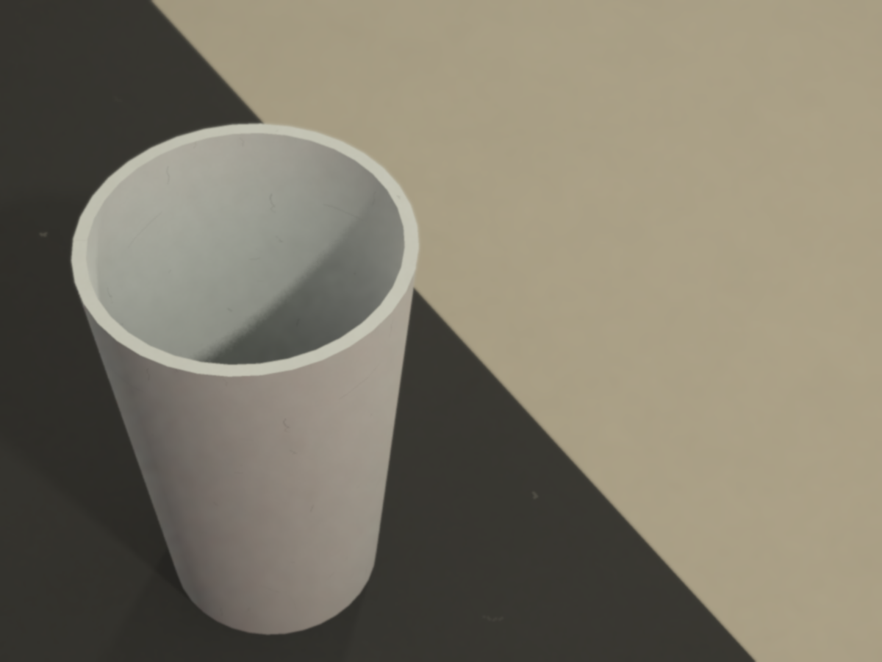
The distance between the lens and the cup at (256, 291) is 467 millimeters.
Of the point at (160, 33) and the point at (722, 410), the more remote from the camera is the point at (722, 410).
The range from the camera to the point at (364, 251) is 444 millimeters.
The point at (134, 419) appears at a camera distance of 423 millimeters.
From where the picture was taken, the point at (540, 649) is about 480 millimeters away.
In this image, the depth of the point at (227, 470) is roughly 419 millimeters.
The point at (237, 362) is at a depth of 482 millimeters.
